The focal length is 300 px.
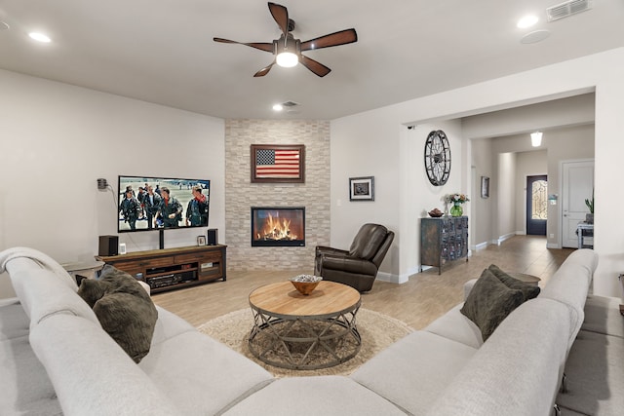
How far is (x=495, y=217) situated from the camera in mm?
8469

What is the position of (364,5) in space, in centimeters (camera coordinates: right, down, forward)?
(39, -152, 225)

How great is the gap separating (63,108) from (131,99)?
80cm

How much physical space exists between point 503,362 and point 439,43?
2.89 m

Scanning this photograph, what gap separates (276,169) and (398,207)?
87.6 inches

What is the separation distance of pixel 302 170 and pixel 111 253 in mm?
3135

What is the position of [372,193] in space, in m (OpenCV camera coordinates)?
(0.99, -0.24, 4.89)

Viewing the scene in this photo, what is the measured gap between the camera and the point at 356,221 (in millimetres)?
5141

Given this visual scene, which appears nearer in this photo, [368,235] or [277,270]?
[368,235]

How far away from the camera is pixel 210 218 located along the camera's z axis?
203 inches

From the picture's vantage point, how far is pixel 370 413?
3.61 ft

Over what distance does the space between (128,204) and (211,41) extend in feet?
8.08

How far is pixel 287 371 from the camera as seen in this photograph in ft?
7.14

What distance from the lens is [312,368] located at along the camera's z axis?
219 centimetres

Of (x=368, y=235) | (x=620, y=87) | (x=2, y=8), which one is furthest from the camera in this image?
(x=368, y=235)

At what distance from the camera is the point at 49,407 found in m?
1.05

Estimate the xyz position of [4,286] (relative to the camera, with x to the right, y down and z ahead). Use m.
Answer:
(-3.42, 0.88, 3.34)

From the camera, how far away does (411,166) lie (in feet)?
16.5

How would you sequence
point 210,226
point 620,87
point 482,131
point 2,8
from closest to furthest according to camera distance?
point 2,8 → point 620,87 → point 210,226 → point 482,131

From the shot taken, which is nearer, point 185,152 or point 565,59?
point 565,59

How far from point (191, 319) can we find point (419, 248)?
3.71m

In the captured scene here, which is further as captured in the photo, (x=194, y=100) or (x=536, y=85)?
(x=194, y=100)

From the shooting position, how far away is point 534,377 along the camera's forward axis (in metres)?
0.74
